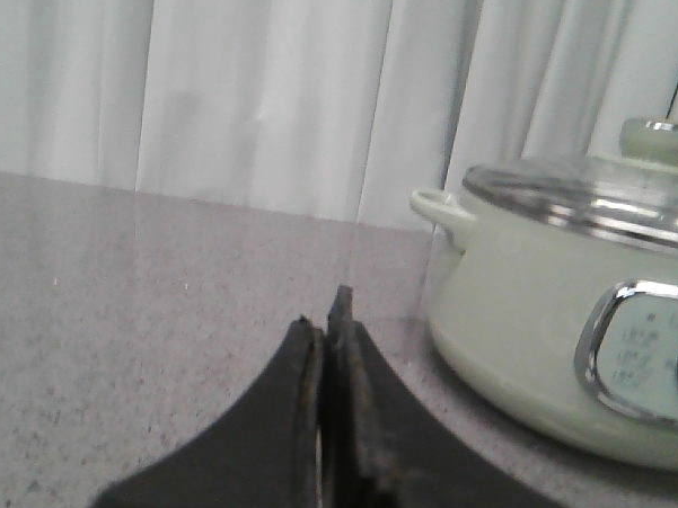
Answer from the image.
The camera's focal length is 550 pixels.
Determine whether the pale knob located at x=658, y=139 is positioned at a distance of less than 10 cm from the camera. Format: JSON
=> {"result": false}
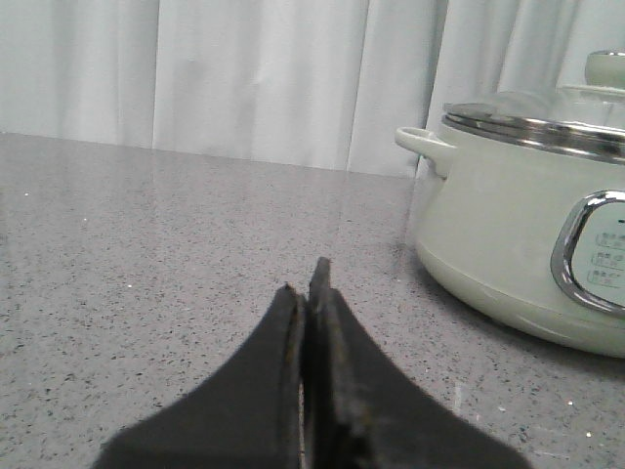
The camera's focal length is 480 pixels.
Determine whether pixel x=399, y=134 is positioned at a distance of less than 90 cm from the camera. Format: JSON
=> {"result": true}
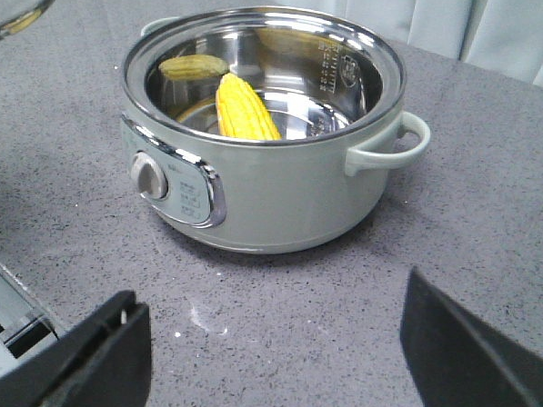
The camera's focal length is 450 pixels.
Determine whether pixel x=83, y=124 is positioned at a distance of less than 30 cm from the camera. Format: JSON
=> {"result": false}
